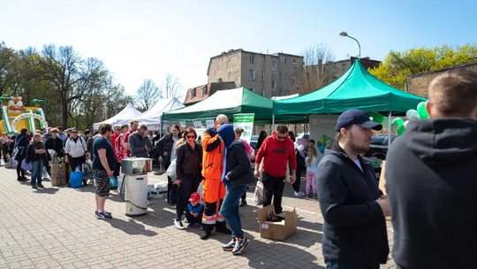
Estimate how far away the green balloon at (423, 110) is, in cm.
580.7
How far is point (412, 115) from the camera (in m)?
6.48
